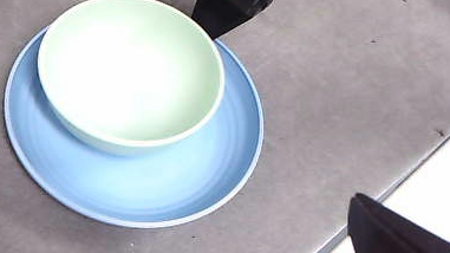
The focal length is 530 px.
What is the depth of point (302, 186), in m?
0.428
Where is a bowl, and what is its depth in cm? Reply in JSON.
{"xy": [132, 76], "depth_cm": 43.6}
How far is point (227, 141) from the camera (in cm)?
42.0
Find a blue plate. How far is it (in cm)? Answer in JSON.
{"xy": [176, 183], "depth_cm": 39.8}
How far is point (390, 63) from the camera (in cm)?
51.6
